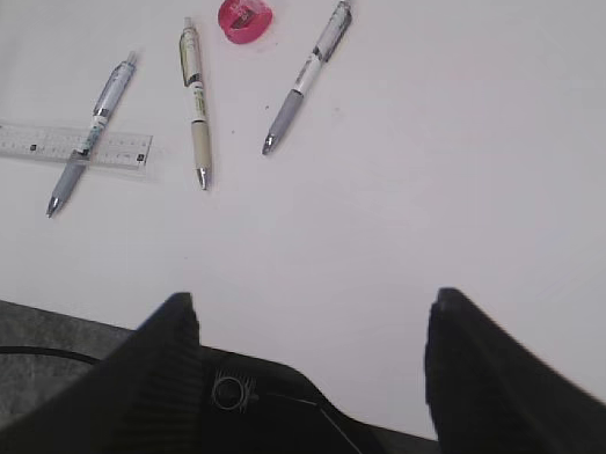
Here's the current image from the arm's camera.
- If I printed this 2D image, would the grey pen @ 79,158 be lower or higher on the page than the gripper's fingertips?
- higher
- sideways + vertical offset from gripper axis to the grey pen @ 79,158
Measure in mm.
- left 176 millimetres and down 92 millimetres
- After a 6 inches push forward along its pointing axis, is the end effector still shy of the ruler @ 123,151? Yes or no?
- yes
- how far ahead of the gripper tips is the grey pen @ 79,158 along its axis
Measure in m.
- 0.324 metres
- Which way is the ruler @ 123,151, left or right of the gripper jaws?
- left
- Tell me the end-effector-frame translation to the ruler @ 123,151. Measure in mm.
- left 139 millimetres, down 83 millimetres and forward 318 millimetres
